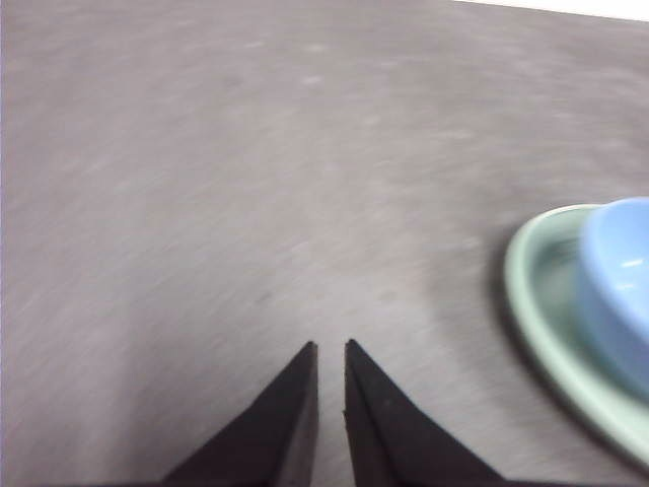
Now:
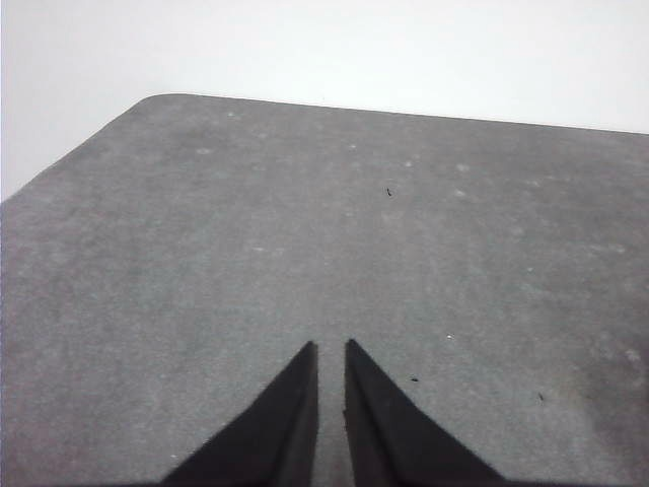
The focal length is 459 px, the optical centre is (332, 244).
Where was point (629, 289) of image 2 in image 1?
[471, 177]
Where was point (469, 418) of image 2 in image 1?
[314, 332]
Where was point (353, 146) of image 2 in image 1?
[190, 24]
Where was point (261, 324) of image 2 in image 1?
[76, 261]
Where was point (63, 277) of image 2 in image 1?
out of view
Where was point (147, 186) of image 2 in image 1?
out of view
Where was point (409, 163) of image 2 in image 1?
[257, 46]
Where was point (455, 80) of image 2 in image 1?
out of view
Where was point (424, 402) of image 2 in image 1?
[269, 323]
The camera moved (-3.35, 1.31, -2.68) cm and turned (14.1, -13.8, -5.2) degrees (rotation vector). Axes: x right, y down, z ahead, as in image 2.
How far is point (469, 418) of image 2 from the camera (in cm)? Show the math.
Match in image 1: (314, 332)
Lens distortion: small
Corrected for the turn = (314, 332) rotated by (-14.1, 13.8, 5.2) degrees = (415, 464)
Parallax in x = 415 - 469 = -54 px
Pixels from centre = 415 - 332 = 83 px
Depth = (focal length * move right - pixels from centre * move ahead) / parallax = (459 * (-3.35) - 83 * (-2.68)) / (-54) = (-1537.65 - (-222.44)) / (-54) = -1315.21 / (-54) = 24.4 cm
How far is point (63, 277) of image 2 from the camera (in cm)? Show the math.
Match in image 1: out of view, so can't triangulate
Depth ~ 32.2 cm
